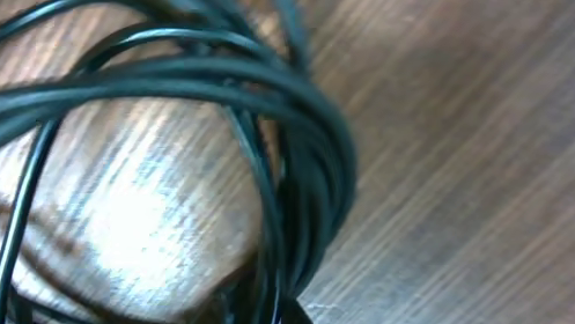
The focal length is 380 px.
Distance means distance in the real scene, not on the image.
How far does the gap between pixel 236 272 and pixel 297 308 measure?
2.4 cm

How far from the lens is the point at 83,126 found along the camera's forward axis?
90mm

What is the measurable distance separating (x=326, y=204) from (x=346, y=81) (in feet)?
0.098

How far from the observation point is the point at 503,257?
0.102 metres

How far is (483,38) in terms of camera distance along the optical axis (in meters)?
0.089

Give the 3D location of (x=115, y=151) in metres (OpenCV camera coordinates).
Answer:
(-0.043, -0.003, 0.091)

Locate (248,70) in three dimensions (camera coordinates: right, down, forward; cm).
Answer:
(-0.9, -2.0, 8.4)

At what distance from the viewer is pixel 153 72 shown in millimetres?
83

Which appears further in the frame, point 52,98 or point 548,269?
point 548,269

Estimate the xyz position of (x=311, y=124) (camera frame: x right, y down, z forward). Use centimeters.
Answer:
(0.5, -0.9, 8.9)

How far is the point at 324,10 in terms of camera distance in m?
0.086

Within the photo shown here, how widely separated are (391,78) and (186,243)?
0.216 feet

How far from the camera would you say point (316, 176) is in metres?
0.093

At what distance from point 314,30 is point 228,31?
0.019 metres

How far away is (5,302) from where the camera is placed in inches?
3.76

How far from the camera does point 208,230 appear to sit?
9.7 centimetres

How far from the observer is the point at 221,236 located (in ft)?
0.320

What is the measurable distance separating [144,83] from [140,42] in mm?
10

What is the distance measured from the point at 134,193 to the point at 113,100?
0.078 ft
